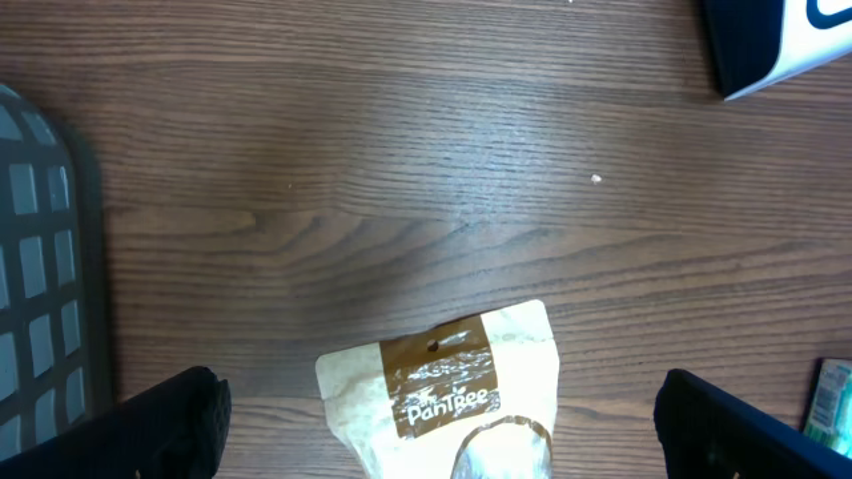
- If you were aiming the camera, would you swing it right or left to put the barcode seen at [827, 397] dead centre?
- right
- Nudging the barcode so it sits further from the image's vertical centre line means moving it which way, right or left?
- right
